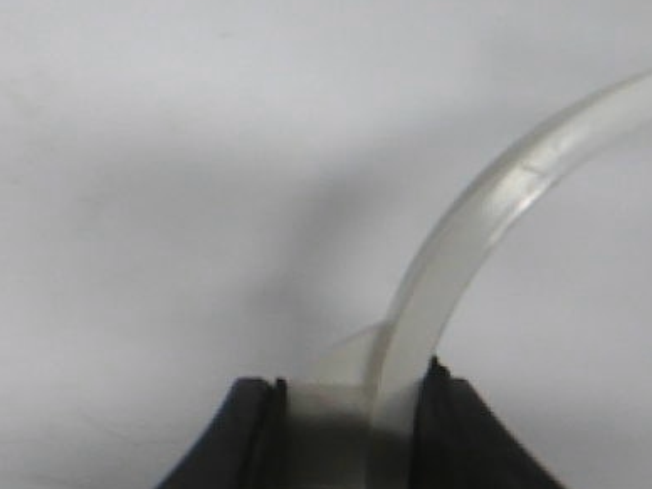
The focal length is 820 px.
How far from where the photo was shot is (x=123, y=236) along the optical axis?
0.193 metres

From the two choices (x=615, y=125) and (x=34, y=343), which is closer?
(x=615, y=125)

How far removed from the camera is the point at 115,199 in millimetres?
192

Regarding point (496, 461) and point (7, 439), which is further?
point (7, 439)

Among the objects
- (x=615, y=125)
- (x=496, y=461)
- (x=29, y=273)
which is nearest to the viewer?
(x=496, y=461)

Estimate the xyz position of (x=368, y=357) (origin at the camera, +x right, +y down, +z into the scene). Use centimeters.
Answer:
(0.7, 1.8, 12.9)

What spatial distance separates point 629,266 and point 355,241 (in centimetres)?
7.2

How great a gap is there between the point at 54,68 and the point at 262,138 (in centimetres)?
4.9

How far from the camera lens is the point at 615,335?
212 mm

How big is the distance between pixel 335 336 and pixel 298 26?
75 millimetres

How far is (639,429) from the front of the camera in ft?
0.699

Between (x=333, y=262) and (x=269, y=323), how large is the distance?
0.070ft

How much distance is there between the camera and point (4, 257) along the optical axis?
0.620 feet

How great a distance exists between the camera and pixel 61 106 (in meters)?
0.190

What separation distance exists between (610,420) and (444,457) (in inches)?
5.02

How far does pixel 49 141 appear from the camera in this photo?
19.0 centimetres

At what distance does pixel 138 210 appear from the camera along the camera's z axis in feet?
0.634

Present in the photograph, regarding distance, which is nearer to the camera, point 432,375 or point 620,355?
point 432,375

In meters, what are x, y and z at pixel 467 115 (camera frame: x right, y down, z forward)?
(0.035, -0.032, 0.205)

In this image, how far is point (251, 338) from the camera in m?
0.198

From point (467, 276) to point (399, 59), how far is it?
9.4cm

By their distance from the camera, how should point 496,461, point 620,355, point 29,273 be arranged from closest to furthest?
point 496,461, point 29,273, point 620,355

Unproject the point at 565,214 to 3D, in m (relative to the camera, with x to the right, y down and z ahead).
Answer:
(0.061, -0.008, 0.209)
